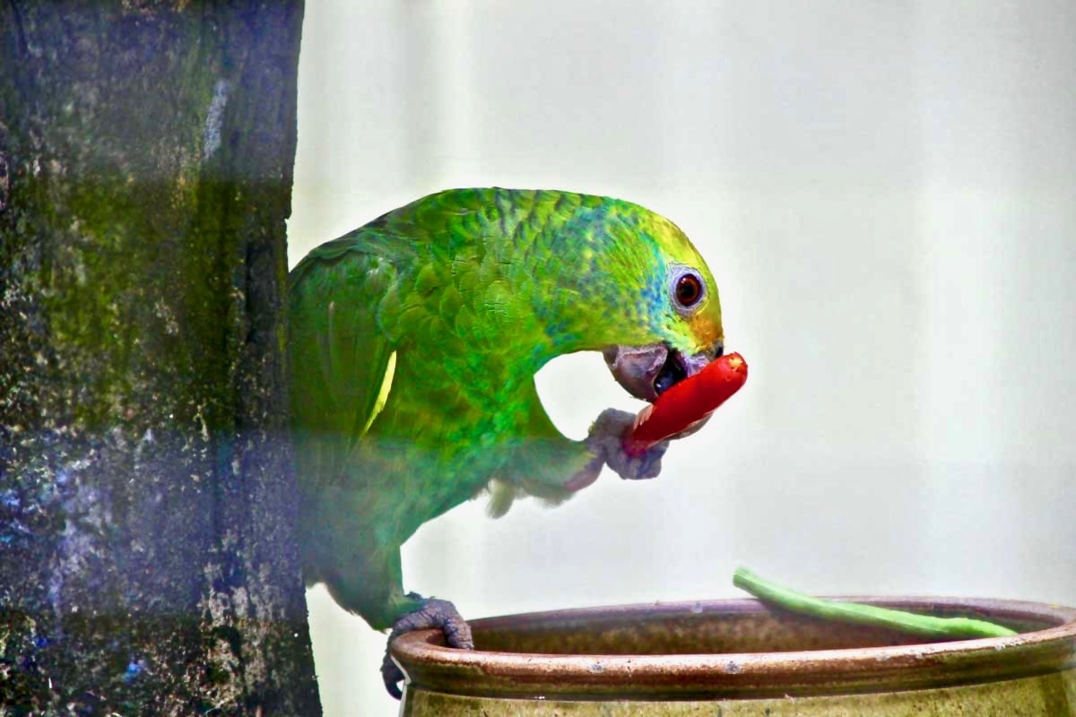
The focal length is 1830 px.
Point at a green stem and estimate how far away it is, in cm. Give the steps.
Position in the image: (866, 613)
Edge pixels: (733, 583), (1012, 634)
Size in the image = sqrt((1012 - 733)^2 + (634 - 583)^2) = 284 px
Actual size: about 7.3 cm
Depth = focal length * actual size / size in the image = 1830 * 7.3 / 284 = 47.0 cm
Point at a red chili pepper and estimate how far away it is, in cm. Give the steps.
Position in the image: (687, 403)
Edge pixels: (624, 447), (744, 361)
Size in the image = sqrt((744 - 624)^2 + (447 - 361)^2) = 148 px
Actual size: about 4.4 cm
Depth = focal length * actual size / size in the image = 1830 * 4.4 / 148 = 54.4 cm
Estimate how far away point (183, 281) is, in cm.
44.2
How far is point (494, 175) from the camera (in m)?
0.689
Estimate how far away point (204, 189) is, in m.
0.446
